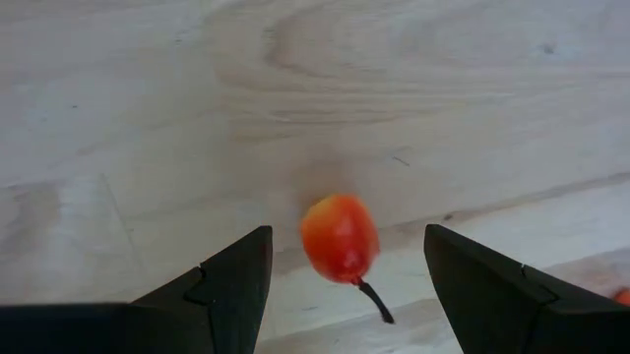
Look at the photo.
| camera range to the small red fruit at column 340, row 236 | 0.11 metres |
